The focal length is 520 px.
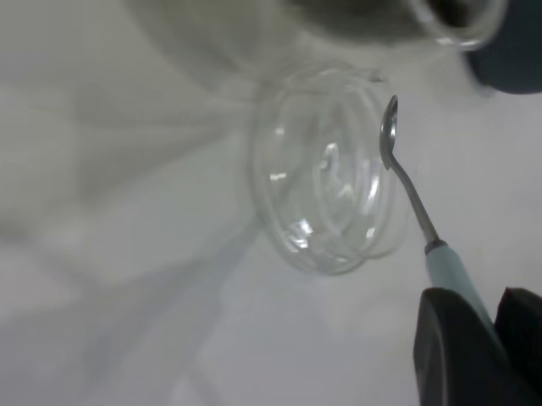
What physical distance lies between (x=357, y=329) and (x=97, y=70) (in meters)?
0.173

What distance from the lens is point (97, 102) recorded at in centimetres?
15.7

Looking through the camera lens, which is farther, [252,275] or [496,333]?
[252,275]

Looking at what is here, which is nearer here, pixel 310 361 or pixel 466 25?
pixel 466 25

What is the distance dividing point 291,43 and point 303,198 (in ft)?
0.217

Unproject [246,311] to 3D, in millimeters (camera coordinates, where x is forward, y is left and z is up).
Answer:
(203, 12, -40)

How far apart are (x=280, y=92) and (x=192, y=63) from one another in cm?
4.5

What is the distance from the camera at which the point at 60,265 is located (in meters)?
0.149

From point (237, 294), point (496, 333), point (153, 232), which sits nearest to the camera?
point (496, 333)

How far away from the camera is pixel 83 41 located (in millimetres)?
154

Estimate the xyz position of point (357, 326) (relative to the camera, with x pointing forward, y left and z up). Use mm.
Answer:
(260, -40, -59)

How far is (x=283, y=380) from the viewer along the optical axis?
0.719 feet

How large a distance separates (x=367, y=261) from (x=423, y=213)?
2.45 inches

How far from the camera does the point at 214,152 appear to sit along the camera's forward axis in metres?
0.190

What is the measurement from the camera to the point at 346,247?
0.252m

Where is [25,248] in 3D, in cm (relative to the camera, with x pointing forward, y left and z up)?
(14.2, 6.8, -1.1)

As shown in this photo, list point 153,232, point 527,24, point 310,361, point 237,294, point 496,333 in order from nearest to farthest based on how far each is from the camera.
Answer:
point 496,333 → point 153,232 → point 237,294 → point 310,361 → point 527,24

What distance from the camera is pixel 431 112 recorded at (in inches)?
12.46

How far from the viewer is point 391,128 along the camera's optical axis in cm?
28.1

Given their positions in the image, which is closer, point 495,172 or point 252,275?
point 252,275

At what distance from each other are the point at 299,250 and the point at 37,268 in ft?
0.364

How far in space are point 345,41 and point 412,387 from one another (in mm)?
197

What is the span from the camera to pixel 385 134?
0.277m
